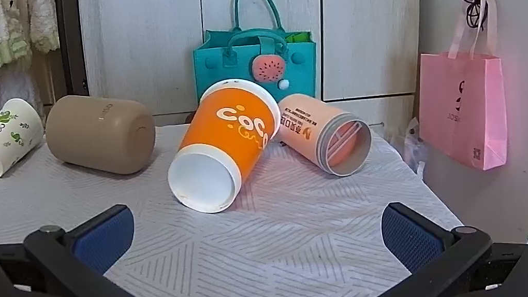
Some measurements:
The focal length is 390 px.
Of the patterned white cloth seen at (298, 244) and the tan cup seen at (103, 134), the shallower in depth is the patterned white cloth.
The estimated width of the tan cup seen at (103, 134) is 7.1 centimeters.
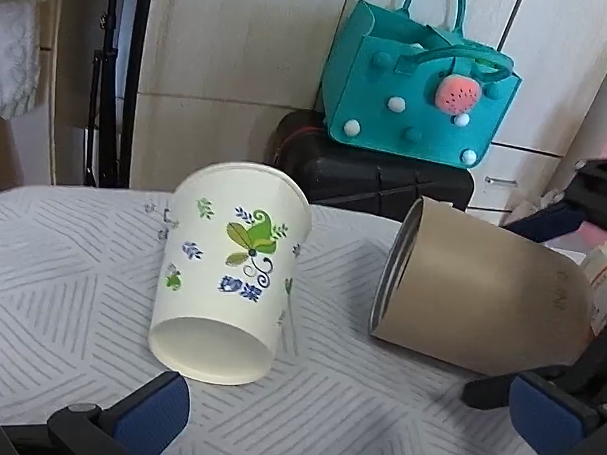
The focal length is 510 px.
The estimated width of the paper cup seen at (238, 221) is 5.4 centimeters.
